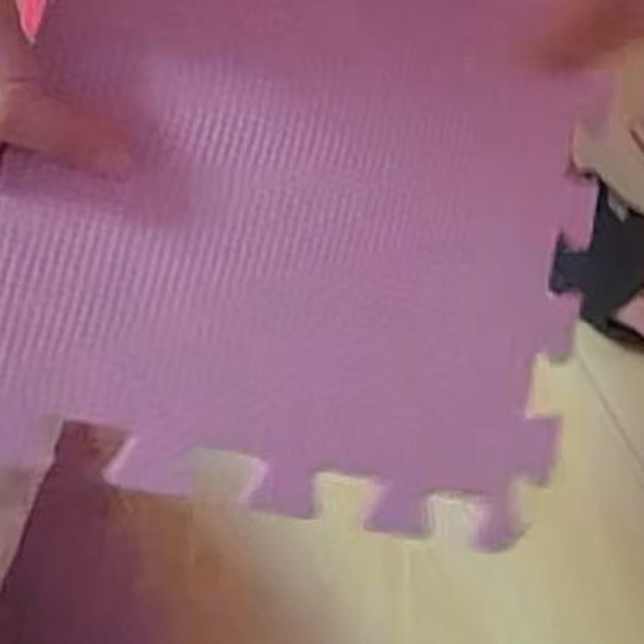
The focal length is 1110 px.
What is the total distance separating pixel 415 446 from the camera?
487 millimetres

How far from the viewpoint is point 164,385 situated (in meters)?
0.45

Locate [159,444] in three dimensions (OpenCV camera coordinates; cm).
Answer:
(-6.4, 4.7, 44.3)

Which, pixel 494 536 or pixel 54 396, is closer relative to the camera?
pixel 54 396

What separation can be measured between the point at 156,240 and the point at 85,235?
1.20 inches

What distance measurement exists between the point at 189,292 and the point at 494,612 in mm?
598

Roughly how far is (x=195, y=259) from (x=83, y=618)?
1.909 ft

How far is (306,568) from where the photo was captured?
975 mm

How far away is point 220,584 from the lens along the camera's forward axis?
0.97m

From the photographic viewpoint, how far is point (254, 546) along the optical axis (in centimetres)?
97.6

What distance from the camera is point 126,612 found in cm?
97.4

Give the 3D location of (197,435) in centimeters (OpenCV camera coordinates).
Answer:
(-5.0, 4.5, 45.2)

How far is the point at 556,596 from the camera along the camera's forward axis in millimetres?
957

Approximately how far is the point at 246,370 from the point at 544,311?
0.15 m

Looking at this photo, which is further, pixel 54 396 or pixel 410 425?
pixel 410 425

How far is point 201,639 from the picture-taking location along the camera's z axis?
0.96m

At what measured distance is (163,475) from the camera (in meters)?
0.44

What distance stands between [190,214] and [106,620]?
23.56 inches

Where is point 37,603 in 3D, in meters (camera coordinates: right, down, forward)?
(-0.233, 0.227, 0.931)

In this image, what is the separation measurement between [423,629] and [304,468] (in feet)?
1.77
